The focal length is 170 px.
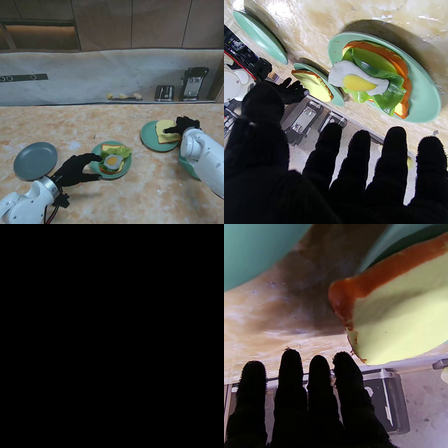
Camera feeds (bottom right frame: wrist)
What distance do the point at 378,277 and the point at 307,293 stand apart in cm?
5.9

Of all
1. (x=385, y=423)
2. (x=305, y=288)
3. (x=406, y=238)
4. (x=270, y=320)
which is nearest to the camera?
(x=406, y=238)

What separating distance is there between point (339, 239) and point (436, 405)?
1.129ft

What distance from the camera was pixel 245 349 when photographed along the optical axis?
0.640ft

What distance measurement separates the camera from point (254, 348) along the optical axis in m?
0.198

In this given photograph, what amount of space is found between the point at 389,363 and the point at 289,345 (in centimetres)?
21.0

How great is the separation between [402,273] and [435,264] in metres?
0.016

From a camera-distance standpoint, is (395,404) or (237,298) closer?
(237,298)

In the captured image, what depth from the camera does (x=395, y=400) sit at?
0.319 m

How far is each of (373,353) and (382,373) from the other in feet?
0.691

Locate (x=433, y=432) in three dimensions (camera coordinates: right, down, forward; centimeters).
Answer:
(17.3, 17.0, 30.0)

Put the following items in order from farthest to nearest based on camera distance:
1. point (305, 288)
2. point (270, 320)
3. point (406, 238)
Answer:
point (270, 320)
point (305, 288)
point (406, 238)

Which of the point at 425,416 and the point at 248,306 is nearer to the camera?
the point at 248,306

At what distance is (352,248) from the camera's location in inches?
3.48

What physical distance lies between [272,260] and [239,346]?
134 mm

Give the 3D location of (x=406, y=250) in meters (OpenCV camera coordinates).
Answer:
(0.030, -0.037, 0.072)

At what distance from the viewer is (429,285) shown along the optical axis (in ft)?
0.275

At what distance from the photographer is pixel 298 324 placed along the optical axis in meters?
0.157

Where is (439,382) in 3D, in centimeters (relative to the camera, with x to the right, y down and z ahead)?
(20.0, 9.1, 32.7)

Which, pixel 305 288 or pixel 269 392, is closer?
pixel 305 288

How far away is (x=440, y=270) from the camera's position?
3.05 inches

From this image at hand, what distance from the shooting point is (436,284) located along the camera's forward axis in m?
0.085

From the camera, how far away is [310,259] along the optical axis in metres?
0.093
